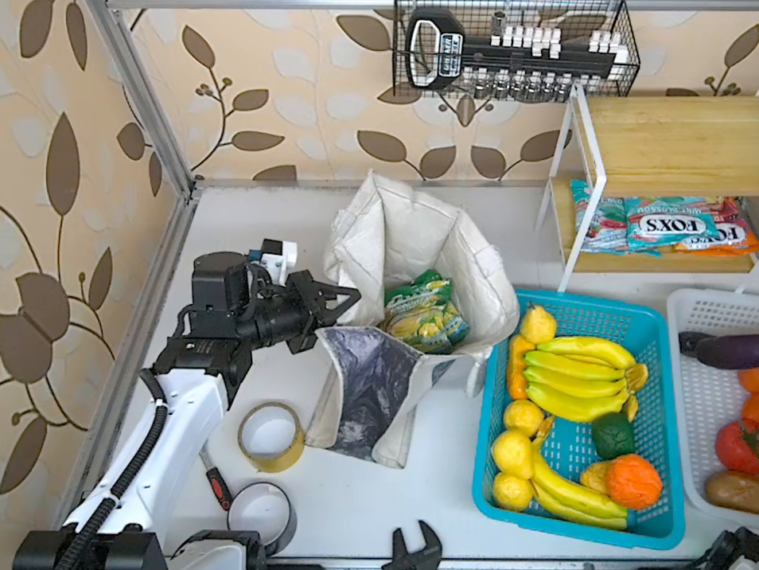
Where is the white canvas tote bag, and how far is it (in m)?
(437, 298), 0.916 m
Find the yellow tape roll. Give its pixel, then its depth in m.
(286, 462), 0.868 m
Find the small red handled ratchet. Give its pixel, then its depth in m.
(220, 489), 0.837 m
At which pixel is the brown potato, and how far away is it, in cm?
(736, 489), 78.8 cm
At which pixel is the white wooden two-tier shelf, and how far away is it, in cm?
(640, 183), 77.5 cm
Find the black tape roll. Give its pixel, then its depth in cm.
(273, 549), 79.6 cm
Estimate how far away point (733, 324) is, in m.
0.95
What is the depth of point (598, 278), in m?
1.09
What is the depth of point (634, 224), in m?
0.89
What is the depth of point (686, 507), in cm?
73.6
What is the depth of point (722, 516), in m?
0.73
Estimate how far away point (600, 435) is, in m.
0.84
